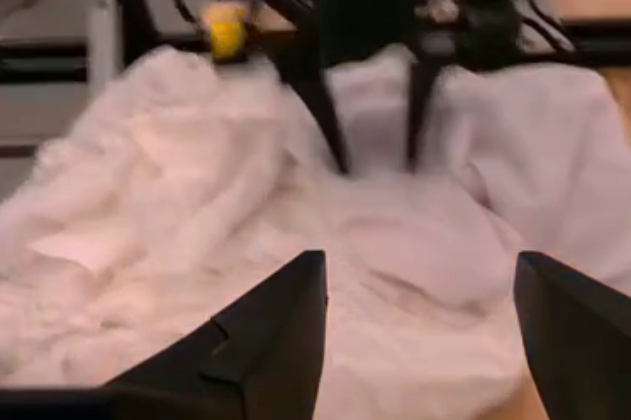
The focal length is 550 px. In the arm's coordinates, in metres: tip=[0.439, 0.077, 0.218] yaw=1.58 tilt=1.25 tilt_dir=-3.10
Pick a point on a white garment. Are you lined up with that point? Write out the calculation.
White garment: at (390, 209)
Going straight down, the gripper lands: below the image
Offset right in the image ≈ -0.011 m
Offset up in the image ≈ 0.188 m
Image right, in the arm's axes = (cos(yaw), sin(yaw)) = (cos(1.58), sin(1.58)) = (-0.009, 1.000)
Image up, in the arm's axes = (-sin(yaw), cos(yaw)) = (-1.000, -0.009)
Move = offset right × image right + offset up × image up = -0.011 × (-0.009, 1.000) + 0.188 × (-1.000, -0.009) = (-0.188, -0.013) m
Target = tip + move = (0.439, 0.077) + (-0.188, -0.013) = (0.251, 0.064) m
Distance to move = √((-0.188)² + (-0.013)²) = 0.188 m
Lined up (within 0.02 m)? 0.188 ≥ 0.02, so no
